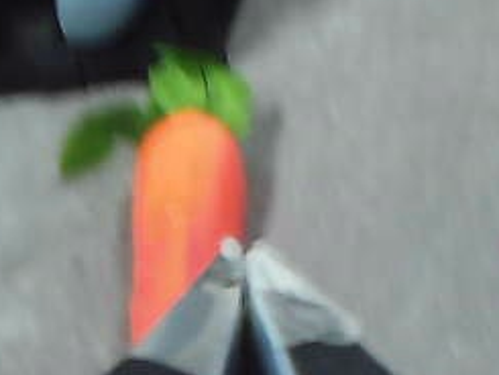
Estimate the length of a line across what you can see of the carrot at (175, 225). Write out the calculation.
True size ≈ 3.9 cm
Edge pixels: (132, 225), (242, 227)
Apparent size = √((242 - 132)² + (227 - 225)²) = 110 px
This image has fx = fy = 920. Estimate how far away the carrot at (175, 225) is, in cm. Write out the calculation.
Distance = focal length × true size / apparent size = 920 × 3.9 / 110 = 32.6 cm
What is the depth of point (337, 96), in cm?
40.5
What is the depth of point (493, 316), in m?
0.28
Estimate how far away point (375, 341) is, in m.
0.28
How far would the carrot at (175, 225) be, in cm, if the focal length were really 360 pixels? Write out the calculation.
Distance = focal length × true size / apparent size = 360 × 3.9 / 110 = 12.8 cm
